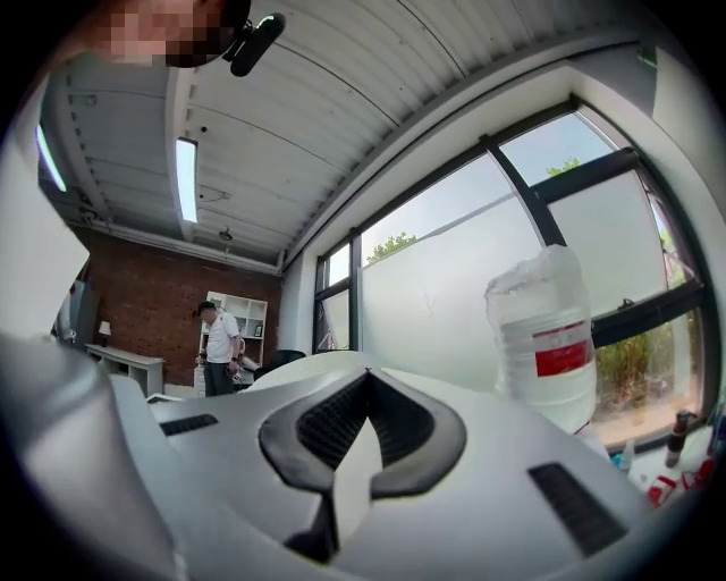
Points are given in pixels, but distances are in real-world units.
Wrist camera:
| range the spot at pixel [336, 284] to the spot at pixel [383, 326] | 3.1 feet |
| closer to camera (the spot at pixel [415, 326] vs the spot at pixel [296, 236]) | the spot at pixel [415, 326] |
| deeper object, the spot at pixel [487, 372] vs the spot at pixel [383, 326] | the spot at pixel [383, 326] |
